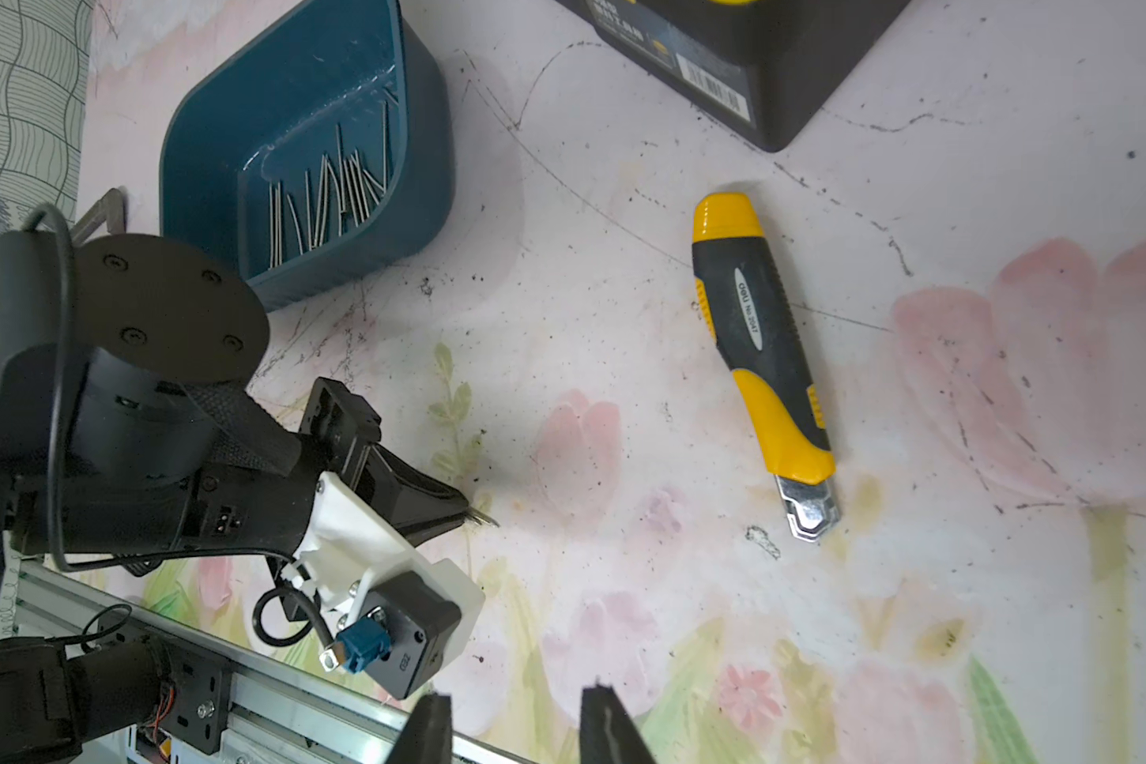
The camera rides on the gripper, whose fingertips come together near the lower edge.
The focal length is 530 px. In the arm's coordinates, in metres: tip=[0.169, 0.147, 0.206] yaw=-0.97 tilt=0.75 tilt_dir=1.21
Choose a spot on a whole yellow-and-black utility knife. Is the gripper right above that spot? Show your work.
Whole yellow-and-black utility knife: pixel (746, 310)
Going straight down, the gripper lands at: (697, 573)
Offset right in the image ≈ 0.031 m
Offset up in the image ≈ 0.116 m
Image right, in the arm's axes = (cos(yaw), sin(yaw)) = (cos(-0.97), sin(-0.97)) = (0.565, -0.825)
Image up, in the arm's axes = (-sin(yaw), cos(yaw)) = (0.825, 0.565)
Move = offset right × image right + offset up × image up = 0.031 × (0.565, -0.825) + 0.116 × (0.825, 0.565) = (0.113, 0.040) m
Target = tip + move = (0.169, 0.147) + (0.113, 0.040) = (0.282, 0.187) m
Distance to move = √(0.113² + 0.040²) = 0.120 m
Lined up (within 0.02 m)? 0.120 ≥ 0.02, so no
